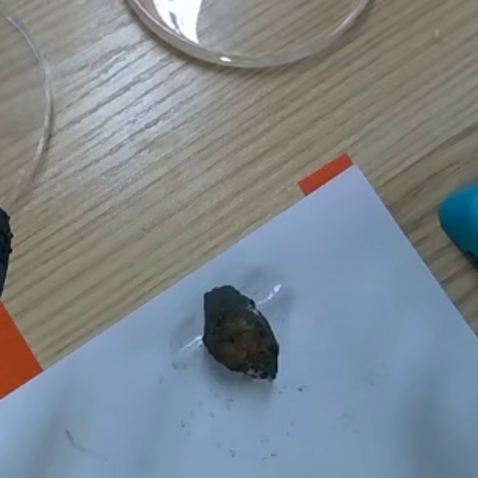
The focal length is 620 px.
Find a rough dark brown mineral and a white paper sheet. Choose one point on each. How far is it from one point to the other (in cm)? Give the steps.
Rough dark brown mineral: at (237, 333), depth ≈ 17.4 cm
White paper sheet: at (386, 463), depth ≈ 18.0 cm
Gap in the image plane ≈ 6.0 cm
Depth gap = 18.0 − 17.4 = 0.6 cm
Distance = √(gap in the image plane² + depth gap²) = √(6.0² + 0.6²) = 6.0 cm
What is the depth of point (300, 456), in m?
0.180
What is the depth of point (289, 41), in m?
0.206
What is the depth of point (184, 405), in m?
0.182
